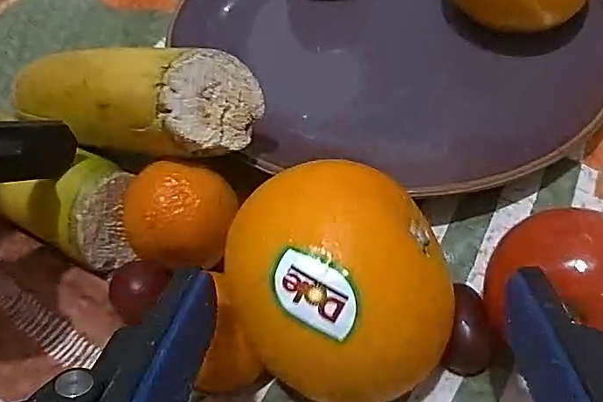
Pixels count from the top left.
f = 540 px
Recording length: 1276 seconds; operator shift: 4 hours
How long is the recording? The recording is 1276 seconds long.
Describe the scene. A gripper with dark blue fingers reaches toward a large orange fruit with a Dole sticker. Around it are a smaller orange fruit, a shiny red round item, small dark red round items and two yellow-green pieces with pale, rough ends. A purple plate behind them holds another orange-colored item.
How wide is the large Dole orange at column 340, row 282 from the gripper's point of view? 48 millimetres
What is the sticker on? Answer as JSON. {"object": "sticker", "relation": "on", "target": "large orange fruit"}
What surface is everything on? A colorful patterned cloth
